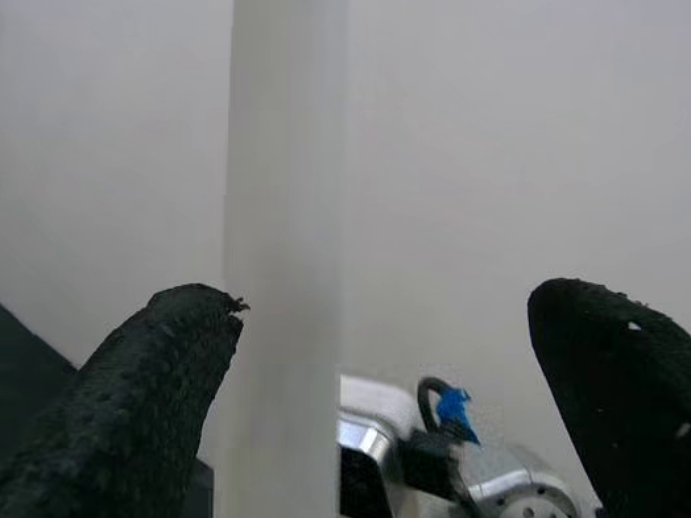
Input: I'd like the distance from the camera to the surface at (206,349).
Output: roughly 8.5 cm
Input: Measure the straight-line distance from the surface at (480,487) to the surface at (430,207).
Output: roughly 33.1 cm
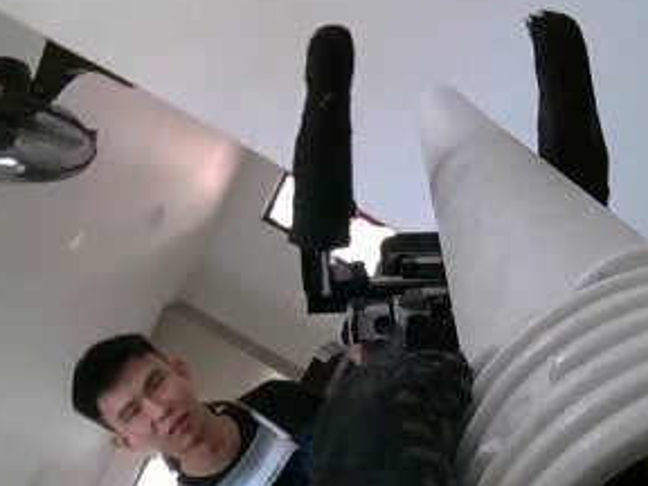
Input: I'd like the distance from the camera to the person at (217,457).
Output: roughly 137.7 cm
Input: Measure the straight-line distance from the person at (217,457) to the surface at (590,372).
Output: roughly 136.2 cm
